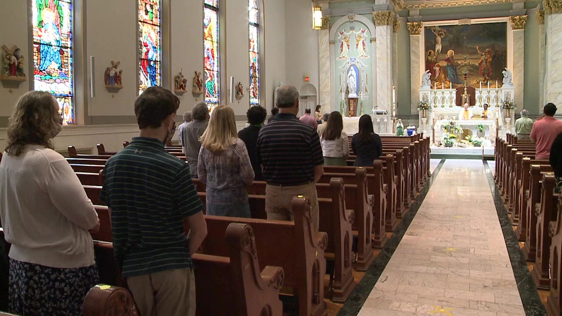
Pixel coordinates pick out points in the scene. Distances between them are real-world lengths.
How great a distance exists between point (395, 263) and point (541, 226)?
4.86ft

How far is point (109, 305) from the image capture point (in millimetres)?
1582

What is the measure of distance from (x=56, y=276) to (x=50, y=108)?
2.59 ft

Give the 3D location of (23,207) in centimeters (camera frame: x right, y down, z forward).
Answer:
(-121, 23, 235)

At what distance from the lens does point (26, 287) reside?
236 cm

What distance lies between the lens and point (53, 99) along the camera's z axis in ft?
7.90

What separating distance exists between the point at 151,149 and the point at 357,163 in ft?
16.8

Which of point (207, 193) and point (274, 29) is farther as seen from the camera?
point (274, 29)

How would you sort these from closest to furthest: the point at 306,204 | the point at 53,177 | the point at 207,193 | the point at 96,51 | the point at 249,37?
the point at 53,177, the point at 306,204, the point at 207,193, the point at 96,51, the point at 249,37

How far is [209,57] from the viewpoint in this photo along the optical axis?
16.0 m

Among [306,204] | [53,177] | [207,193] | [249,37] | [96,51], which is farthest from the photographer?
[249,37]

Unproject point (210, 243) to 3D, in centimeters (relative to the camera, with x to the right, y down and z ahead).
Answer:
(-51, 62, 361)

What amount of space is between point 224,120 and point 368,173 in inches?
118

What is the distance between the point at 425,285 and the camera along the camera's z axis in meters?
4.68

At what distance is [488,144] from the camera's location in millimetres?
18156

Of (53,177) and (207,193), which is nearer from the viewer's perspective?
(53,177)

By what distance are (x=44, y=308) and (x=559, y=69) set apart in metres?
19.9

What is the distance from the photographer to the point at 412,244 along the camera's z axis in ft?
20.3

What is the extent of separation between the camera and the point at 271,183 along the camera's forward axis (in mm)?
4102

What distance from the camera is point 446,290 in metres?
4.53

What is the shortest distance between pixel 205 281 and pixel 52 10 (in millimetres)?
9471

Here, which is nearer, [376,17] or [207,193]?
[207,193]

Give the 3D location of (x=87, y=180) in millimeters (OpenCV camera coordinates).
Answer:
(-2228, 254, 5777)
